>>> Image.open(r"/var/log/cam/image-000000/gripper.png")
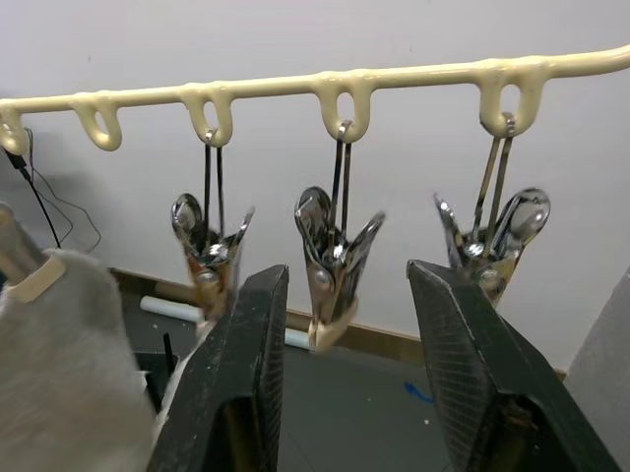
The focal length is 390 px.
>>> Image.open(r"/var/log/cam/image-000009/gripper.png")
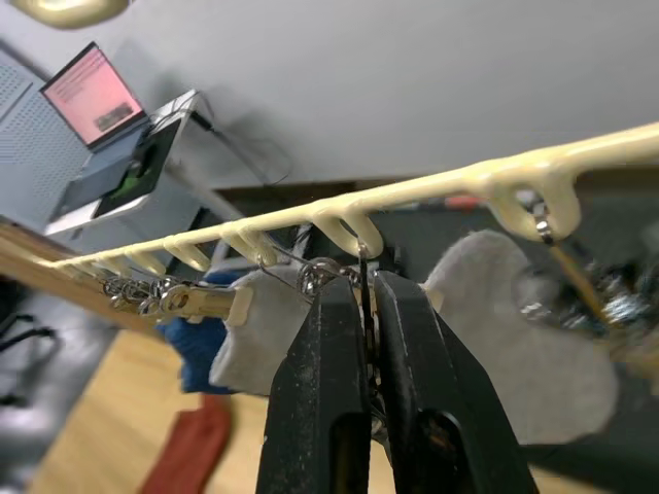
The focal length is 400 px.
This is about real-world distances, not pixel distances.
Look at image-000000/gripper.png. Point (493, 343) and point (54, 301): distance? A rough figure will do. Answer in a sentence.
Point (54, 301) lies at a distance from point (493, 343) of about 8 inches.
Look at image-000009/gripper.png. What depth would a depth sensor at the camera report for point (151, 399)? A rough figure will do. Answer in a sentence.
The z-distance from the camera to point (151, 399) is 20 inches.
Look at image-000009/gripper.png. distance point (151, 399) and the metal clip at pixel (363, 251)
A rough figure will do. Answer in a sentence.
A straight line from point (151, 399) to the metal clip at pixel (363, 251) would be 20 inches long.
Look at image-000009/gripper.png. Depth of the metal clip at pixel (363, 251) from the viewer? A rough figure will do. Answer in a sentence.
The metal clip at pixel (363, 251) is at a depth of 4 inches.
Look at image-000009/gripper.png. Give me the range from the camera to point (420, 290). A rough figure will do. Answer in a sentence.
Point (420, 290) lies at roughly 3 inches from the camera.
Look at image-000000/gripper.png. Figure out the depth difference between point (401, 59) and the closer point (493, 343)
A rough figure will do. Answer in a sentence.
The distance from the camera to point (401, 59) exceeds that to point (493, 343) by 25 inches.
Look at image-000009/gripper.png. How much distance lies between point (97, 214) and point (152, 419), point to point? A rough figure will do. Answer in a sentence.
The straight-line distance between point (97, 214) and point (152, 419) is 30 inches.
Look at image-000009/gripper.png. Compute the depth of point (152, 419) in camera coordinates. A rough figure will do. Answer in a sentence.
The camera is separated from point (152, 419) by 19 inches.
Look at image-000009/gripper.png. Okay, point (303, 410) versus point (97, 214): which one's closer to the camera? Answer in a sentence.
Comparing how far point (303, 410) and point (97, 214) are from the camera, the nearer is point (303, 410).
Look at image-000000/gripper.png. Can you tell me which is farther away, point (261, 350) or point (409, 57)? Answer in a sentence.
Of the pair point (261, 350) and point (409, 57), the one farther out is point (409, 57).
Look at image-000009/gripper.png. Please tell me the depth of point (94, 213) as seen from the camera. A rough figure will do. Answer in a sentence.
The photo places point (94, 213) at a depth of 42 inches.
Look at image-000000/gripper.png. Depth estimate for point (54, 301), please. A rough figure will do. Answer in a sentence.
The camera is separated from point (54, 301) by 8 inches.
